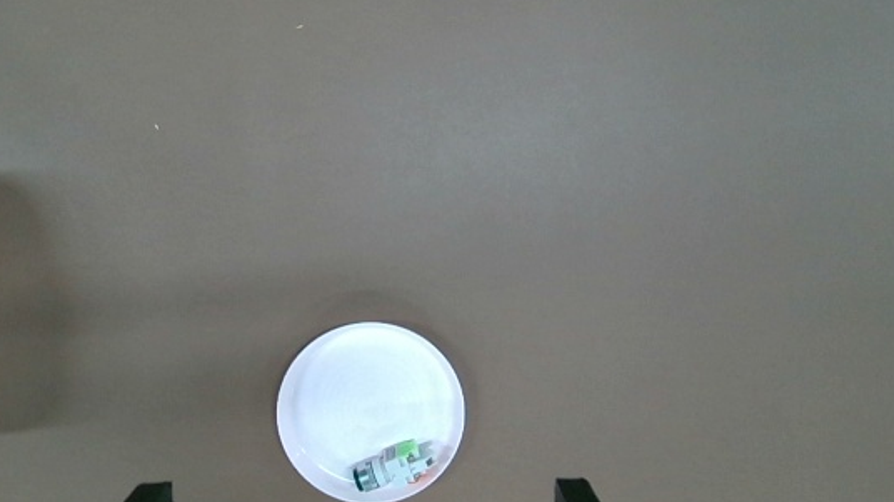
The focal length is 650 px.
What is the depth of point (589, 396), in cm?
65.2
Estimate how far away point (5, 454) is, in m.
0.65
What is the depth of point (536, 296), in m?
0.64
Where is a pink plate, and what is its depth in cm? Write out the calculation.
Position in the image: (369, 416)
Opposite edges: (277, 413), (464, 413)
Apparent span = 464 − 277 = 187 px
Physical span ≈ 18.5 cm
Depth = focal length × physical span ÷ apparent span = 650 × 18.5 ÷ 187 = 64.3 cm
